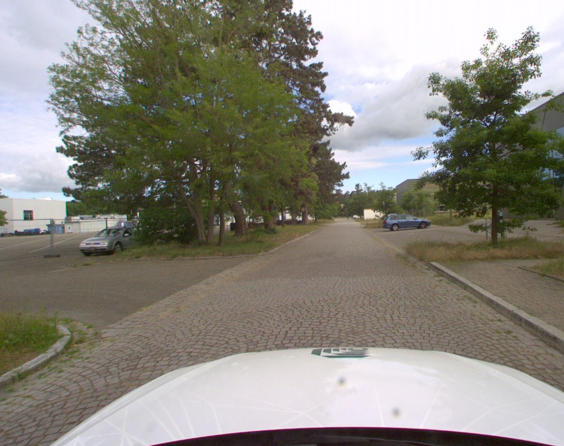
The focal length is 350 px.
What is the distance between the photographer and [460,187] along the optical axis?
10.4 m

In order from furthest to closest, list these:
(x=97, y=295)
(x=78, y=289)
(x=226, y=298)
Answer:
(x=78, y=289), (x=97, y=295), (x=226, y=298)

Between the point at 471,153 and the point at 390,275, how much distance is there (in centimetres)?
575

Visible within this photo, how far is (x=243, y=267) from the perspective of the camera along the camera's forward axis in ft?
41.6

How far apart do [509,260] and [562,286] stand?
324 cm

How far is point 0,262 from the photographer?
1950 centimetres

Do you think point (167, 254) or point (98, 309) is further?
point (167, 254)

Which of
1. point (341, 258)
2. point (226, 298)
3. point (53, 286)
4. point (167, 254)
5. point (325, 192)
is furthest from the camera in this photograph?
point (325, 192)

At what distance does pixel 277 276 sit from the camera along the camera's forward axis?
939 cm

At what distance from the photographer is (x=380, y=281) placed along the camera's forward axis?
7.76 meters

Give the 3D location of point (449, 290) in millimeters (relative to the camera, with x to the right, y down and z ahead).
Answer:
(3371, 1330, 6544)

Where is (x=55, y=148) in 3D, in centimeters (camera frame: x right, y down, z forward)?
(-1352, -455, 2371)

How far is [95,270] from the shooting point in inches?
553

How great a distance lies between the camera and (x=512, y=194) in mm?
10394

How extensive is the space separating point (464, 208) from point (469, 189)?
2562mm

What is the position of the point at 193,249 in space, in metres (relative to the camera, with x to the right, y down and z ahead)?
(-4.10, 1.23, 17.81)

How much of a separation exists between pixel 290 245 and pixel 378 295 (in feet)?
49.8

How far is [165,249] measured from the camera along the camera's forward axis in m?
16.9

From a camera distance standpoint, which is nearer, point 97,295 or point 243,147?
point 97,295

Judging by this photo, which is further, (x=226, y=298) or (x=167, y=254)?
(x=167, y=254)

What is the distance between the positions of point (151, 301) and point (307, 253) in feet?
26.5

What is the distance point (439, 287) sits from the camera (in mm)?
6931

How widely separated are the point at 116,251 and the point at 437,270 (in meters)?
16.7
